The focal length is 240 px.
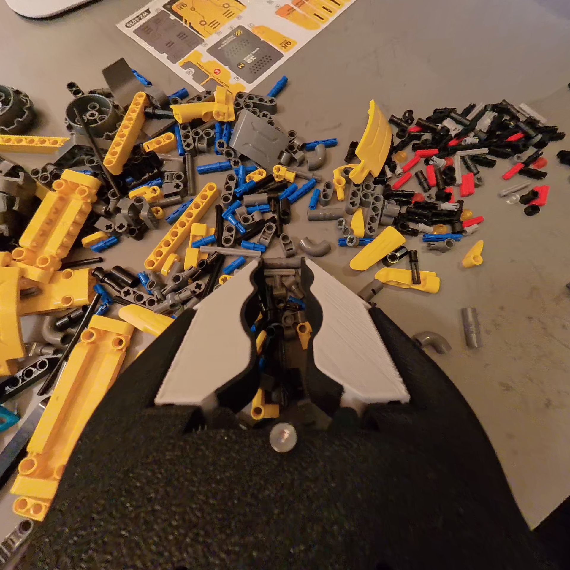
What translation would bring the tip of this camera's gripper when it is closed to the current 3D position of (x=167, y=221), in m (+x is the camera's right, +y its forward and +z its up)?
(-0.078, 0.007, 0.028)

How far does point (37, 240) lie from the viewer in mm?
146

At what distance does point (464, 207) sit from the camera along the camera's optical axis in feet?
0.563

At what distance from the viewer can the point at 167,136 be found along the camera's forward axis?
6.80 inches

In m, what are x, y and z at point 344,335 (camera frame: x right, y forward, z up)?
(0.020, 0.082, -0.018)

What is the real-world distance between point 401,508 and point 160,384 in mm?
61

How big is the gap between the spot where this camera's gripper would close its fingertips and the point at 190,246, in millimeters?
63

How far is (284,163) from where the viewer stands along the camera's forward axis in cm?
17.0

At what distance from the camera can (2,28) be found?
19.9 cm

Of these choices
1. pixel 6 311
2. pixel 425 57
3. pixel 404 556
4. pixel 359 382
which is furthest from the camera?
pixel 425 57

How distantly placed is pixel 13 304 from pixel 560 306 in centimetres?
33.0

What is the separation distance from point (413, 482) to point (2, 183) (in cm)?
22.7

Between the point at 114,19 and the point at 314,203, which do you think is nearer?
the point at 314,203

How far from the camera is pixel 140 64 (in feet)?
0.637

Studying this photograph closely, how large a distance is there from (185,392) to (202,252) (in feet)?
0.350

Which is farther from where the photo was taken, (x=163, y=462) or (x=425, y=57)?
(x=425, y=57)

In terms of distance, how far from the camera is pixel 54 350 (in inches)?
5.47

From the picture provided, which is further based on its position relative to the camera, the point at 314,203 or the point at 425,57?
the point at 425,57

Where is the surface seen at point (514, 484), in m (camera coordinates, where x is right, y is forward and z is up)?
(0.128, 0.133, -0.112)

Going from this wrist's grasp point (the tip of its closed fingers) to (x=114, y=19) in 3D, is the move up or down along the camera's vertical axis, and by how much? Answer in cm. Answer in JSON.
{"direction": "up", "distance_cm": 21.2}

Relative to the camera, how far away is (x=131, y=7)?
207 millimetres

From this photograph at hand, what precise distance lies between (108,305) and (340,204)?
16.7 cm

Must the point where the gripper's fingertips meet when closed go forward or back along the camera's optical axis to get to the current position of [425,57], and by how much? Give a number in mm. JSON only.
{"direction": "forward", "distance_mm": 49}

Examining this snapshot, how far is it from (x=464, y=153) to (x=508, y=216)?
0.182 ft

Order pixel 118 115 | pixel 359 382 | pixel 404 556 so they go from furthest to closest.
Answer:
1. pixel 118 115
2. pixel 359 382
3. pixel 404 556

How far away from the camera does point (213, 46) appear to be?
7.86 inches

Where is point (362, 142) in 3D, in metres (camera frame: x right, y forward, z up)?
(0.050, 0.153, 0.091)
